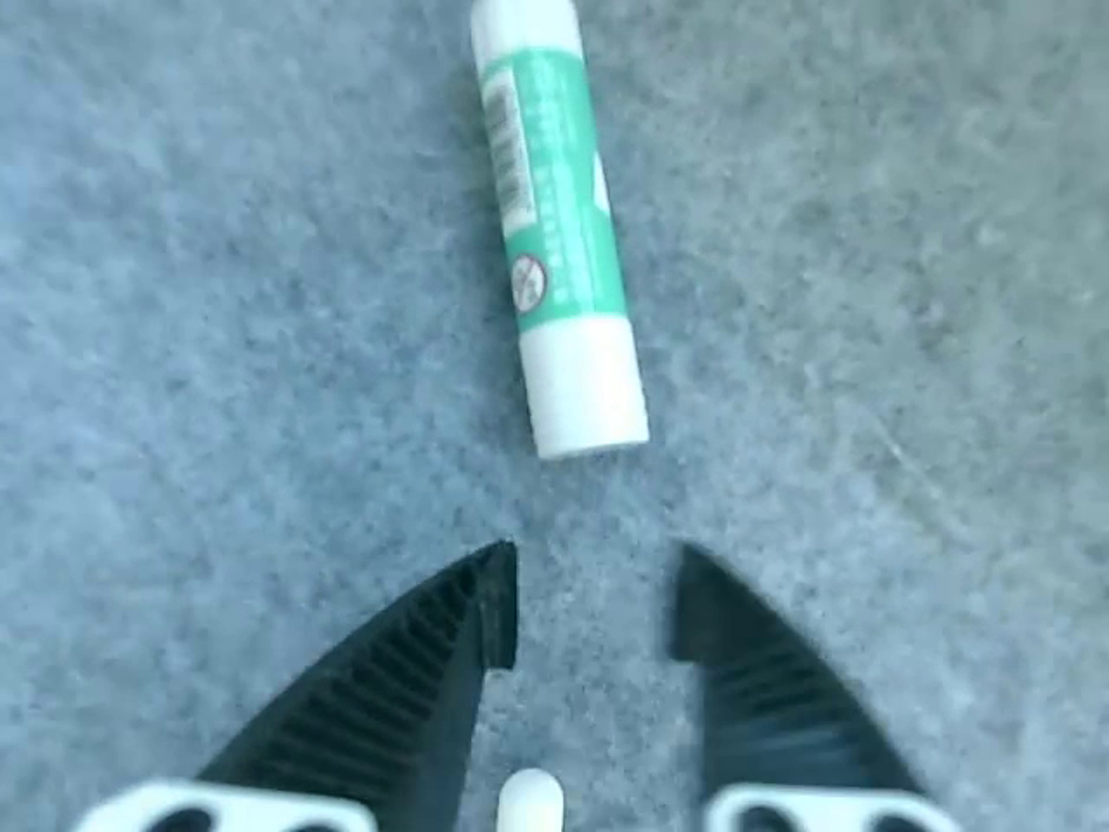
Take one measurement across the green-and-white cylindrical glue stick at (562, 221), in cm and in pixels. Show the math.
True span ≈ 1.9 cm
Opposite edges: (502, 231), (610, 214)
Apparent span = sqrt((610 - 502)^2 + (231 - 214)^2) = 109 px
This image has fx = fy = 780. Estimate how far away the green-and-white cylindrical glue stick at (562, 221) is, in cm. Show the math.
Distance = focal length * true span / apparent span = 780 * 1.9 / 109 = 13.6 cm
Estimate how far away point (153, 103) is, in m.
0.150
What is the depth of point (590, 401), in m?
0.128
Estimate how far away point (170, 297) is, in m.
0.145
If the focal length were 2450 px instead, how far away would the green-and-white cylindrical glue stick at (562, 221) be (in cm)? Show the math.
Distance = focal length * true span / apparent span = 2450 * 1.9 / 109 = 42.7 cm
